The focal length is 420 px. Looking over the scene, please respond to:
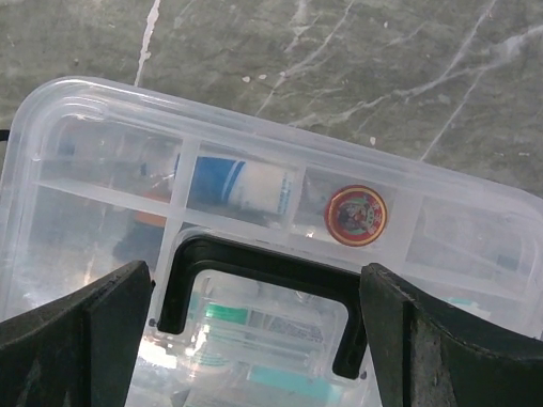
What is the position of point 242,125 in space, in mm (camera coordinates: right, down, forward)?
(-19, -49, 269)

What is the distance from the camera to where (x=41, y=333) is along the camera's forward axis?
0.267 ft

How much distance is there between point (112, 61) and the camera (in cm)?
27.8

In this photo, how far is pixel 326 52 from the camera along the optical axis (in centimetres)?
27.9

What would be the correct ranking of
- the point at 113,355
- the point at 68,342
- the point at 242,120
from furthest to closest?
the point at 242,120
the point at 113,355
the point at 68,342

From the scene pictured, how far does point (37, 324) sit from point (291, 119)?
0.724 feet

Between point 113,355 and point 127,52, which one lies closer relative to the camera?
point 113,355

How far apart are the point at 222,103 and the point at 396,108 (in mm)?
115

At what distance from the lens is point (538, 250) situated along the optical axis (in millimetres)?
290

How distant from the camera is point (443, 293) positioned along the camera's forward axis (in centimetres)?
28.7

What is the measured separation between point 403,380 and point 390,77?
0.226 metres

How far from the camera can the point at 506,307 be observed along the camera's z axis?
0.958ft

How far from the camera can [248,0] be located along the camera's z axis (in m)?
0.276

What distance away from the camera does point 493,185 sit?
11.21 inches

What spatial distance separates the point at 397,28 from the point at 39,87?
0.235 meters

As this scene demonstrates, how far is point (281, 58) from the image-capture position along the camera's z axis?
27.9cm

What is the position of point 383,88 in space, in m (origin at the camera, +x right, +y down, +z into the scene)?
(0.074, -0.076, 0.281)

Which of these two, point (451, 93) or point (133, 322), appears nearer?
point (133, 322)

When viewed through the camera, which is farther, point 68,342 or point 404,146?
point 404,146

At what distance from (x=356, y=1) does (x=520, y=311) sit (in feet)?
0.790

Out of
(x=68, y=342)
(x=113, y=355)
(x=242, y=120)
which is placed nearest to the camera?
(x=68, y=342)

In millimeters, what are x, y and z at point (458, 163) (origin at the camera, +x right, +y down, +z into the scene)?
(126, -27, 285)

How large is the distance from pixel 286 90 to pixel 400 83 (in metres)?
0.075
